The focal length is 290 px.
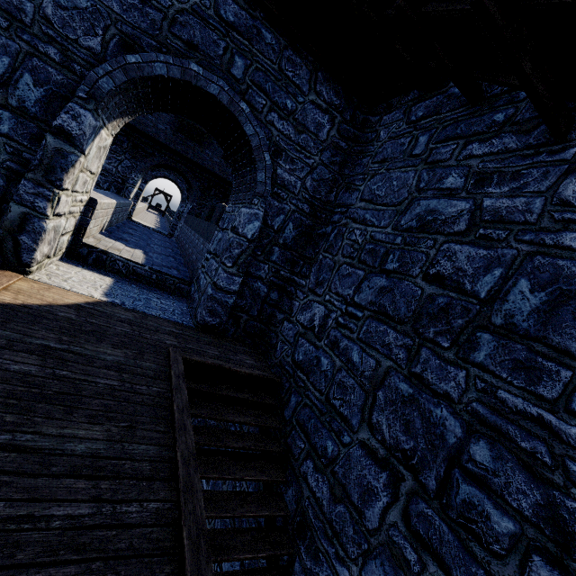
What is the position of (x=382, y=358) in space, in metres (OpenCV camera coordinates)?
(1.25, 0.93, 3.79)

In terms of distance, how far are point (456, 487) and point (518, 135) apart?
12.5 feet

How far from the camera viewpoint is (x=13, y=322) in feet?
11.2

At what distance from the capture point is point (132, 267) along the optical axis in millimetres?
7117

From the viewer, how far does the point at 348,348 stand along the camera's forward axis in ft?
14.3

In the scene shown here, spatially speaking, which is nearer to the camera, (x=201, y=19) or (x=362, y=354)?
(x=362, y=354)

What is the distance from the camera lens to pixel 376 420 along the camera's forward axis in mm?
3535

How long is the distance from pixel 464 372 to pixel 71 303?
17.9 ft

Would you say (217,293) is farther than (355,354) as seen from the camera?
Yes

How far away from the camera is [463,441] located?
270 centimetres

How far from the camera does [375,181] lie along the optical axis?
209 inches

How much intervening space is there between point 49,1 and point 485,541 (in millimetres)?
7991

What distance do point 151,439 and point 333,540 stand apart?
2.53m

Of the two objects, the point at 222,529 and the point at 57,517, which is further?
the point at 222,529

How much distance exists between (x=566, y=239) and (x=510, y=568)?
271 centimetres

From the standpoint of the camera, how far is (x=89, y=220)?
6.50m

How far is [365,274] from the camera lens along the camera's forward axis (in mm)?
4641

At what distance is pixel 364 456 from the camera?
349cm

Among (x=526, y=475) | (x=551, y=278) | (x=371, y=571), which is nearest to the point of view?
(x=526, y=475)

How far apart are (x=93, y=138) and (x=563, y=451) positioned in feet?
23.3

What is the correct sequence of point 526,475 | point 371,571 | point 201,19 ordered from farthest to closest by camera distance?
point 201,19 > point 371,571 > point 526,475

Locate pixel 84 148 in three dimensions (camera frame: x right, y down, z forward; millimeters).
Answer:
(-3296, -2263, 4656)

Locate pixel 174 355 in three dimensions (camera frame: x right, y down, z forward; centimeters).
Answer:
(-170, 100, 430)
